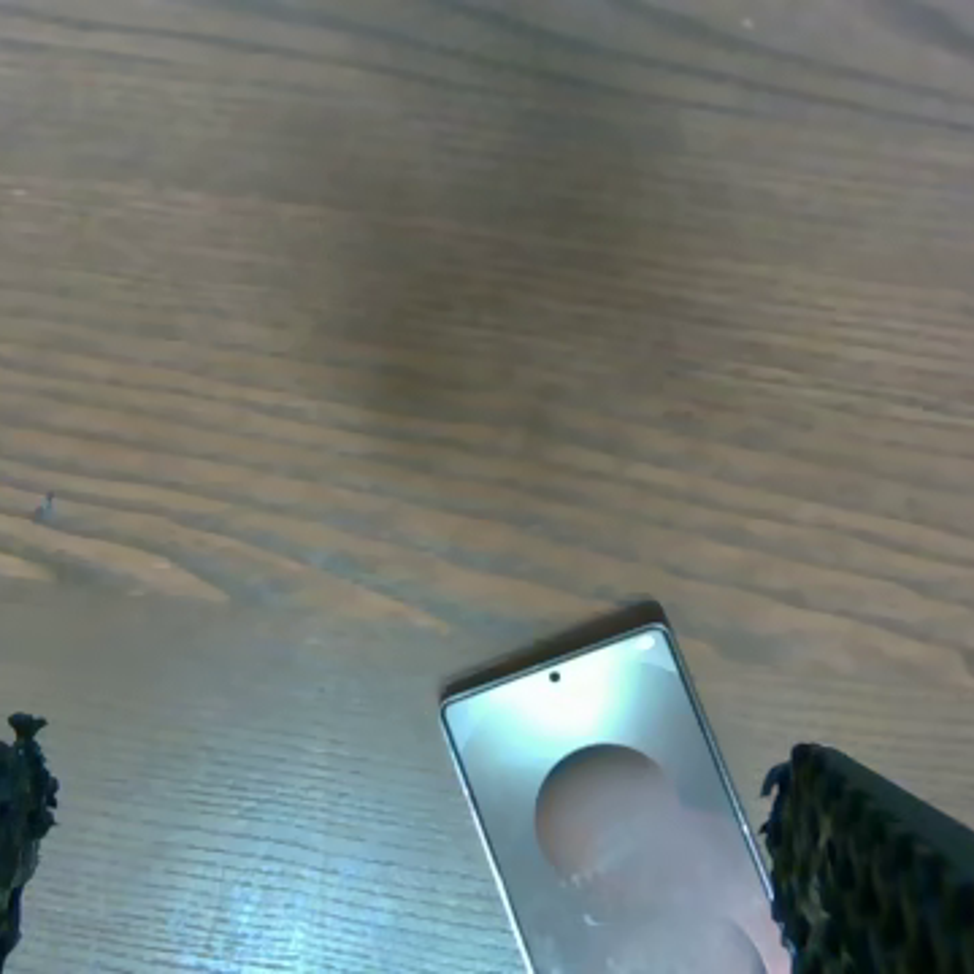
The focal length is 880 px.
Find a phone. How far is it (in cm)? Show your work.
Location: (604, 802)
Endpoints: (494, 866), (729, 783)
Span in the image = √((729 - 494)² + (866 - 783)²) = 249 px
Physical span ≈ 7.7 cm
Distance = focal length × physical span / span in the image = 880 × 7.7 / 249 = 27.2 cm
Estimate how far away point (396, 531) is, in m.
0.294
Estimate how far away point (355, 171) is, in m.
0.313
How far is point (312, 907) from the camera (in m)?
0.277
